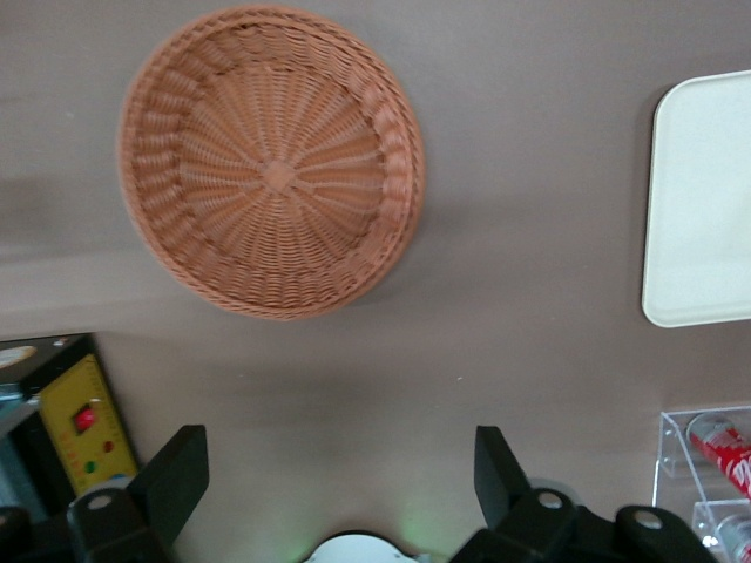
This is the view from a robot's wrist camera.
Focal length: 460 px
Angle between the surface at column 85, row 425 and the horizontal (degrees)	89°
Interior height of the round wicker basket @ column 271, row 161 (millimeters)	50 mm
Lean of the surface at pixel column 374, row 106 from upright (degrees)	39°
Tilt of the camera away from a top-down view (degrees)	19°
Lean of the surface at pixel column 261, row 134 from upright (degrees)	89°
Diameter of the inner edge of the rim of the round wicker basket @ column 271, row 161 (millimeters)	276 mm
